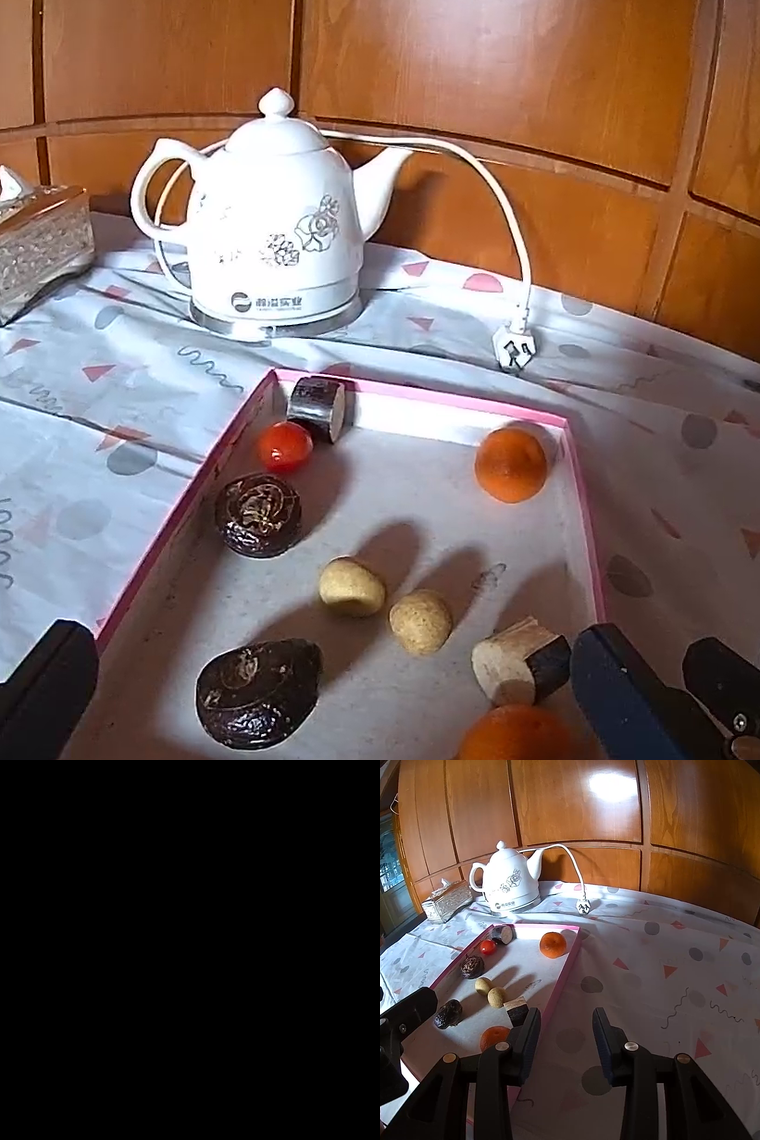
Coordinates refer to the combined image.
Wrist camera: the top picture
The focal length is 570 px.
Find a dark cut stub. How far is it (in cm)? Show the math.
Location: (318, 408)
Endpoints: (314, 439), (326, 376)
Size in pixels = √((326 − 314)² + (439 − 376)²) = 64 px
Real size ≈ 3.7 cm
Distance = focal length × real size / size in pixels = 570 × 3.7 / 64 = 33.0 cm
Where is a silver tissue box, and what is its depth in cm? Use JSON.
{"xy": [5, 253], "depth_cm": 44.2}
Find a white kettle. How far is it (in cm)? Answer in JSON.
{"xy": [277, 227], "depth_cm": 39.4}
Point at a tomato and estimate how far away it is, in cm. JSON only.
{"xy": [285, 447], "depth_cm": 30.1}
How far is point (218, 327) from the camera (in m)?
0.45
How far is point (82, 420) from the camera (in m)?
0.34
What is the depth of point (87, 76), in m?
0.54
